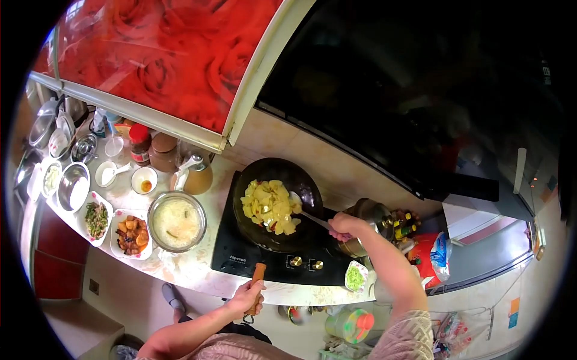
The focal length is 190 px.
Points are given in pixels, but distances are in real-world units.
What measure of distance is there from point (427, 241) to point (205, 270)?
1.006 m

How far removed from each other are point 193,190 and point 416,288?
0.723 meters

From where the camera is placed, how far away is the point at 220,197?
2.205 ft

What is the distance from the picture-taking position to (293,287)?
632 millimetres

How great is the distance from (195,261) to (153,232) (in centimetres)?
17.0

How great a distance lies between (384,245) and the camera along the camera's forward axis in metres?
0.338

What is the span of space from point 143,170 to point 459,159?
4.736 ft

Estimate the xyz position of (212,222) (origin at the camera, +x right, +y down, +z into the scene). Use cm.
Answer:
(-28.7, 15.2, 60.7)

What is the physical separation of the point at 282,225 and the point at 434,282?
0.805 meters

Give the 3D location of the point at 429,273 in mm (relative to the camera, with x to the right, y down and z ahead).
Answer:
(659, 450, 619)

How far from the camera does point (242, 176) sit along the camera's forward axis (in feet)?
1.896

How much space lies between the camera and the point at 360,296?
2.387 ft

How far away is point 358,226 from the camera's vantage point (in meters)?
0.427

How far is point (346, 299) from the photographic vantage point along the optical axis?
2.276 feet

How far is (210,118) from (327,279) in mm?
905

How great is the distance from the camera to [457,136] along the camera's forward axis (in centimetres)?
64.4

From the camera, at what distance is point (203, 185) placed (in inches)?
25.27

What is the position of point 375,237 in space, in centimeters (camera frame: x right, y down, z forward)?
(18.4, 12.8, 36.7)
